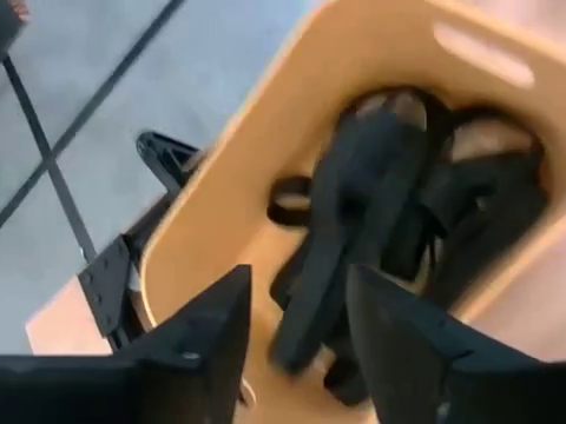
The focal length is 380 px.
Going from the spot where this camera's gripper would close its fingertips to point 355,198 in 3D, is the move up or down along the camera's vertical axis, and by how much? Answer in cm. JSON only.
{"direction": "up", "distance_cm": 2.7}

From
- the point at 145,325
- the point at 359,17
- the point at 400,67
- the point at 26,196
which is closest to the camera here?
the point at 359,17

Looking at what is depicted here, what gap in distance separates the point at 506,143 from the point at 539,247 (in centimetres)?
5.7

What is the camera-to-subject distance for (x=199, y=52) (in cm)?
140.1

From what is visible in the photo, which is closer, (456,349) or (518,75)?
(456,349)

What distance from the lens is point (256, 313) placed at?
0.766ft

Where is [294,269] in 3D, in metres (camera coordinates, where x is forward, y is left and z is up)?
(0.224, -0.006, -0.033)

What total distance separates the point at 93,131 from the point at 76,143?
11.6 cm

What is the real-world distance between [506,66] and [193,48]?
56.49 inches

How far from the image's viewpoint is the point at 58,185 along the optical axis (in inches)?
65.04

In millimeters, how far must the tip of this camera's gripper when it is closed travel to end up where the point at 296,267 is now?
114

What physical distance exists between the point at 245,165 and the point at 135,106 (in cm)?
147.3

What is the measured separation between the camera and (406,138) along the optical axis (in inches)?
7.86

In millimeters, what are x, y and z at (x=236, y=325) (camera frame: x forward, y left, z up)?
(79, 10, -24)

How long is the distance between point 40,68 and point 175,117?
94.8 centimetres

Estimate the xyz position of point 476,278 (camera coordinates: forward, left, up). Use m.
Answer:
(0.174, -0.087, -0.030)

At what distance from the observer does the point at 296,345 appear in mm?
205

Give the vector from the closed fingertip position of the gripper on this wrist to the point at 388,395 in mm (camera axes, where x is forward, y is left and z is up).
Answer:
(-30, -16, -18)

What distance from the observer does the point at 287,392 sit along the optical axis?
0.200m

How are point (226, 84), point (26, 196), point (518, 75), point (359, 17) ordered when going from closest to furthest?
1. point (518, 75)
2. point (359, 17)
3. point (226, 84)
4. point (26, 196)

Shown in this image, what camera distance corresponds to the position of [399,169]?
194mm

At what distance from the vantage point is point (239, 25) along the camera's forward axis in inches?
52.83

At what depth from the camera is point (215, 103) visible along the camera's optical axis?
1.343m

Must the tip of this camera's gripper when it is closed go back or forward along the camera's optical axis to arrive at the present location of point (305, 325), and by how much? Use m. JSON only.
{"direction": "forward", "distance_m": 0.095}

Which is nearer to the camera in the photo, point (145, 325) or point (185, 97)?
point (145, 325)

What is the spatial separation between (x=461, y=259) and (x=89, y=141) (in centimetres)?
171.9

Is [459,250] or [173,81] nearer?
[459,250]
